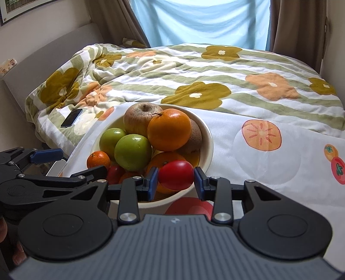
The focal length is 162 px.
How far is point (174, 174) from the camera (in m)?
0.13
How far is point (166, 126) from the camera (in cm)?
20.0
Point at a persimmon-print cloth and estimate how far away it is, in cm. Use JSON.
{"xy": [269, 163], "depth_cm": 22.6}
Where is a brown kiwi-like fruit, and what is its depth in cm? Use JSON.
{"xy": [195, 138], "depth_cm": 24.0}
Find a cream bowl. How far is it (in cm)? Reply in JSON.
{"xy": [207, 138], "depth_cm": 23.8}
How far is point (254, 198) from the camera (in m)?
0.07
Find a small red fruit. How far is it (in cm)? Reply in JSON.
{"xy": [176, 174], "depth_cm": 12.7}
